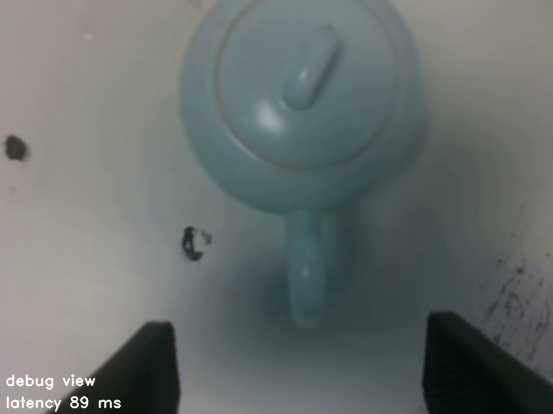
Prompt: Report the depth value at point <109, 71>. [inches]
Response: 8.1 in

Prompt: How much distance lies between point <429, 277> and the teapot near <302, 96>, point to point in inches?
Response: 4.3 in

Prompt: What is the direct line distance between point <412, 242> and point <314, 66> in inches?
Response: 4.1 in

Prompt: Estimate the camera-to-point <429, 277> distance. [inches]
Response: 8.2 in

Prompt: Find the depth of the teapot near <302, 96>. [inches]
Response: 5.2 in

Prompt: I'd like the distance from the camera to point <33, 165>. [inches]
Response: 8.0 in

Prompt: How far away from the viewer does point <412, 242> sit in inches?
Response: 8.2 in

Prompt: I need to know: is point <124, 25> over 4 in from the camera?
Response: yep

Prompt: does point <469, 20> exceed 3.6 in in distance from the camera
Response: yep

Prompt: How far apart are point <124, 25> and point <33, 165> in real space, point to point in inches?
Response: 2.6 in

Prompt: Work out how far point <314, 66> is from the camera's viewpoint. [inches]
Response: 5.1 in

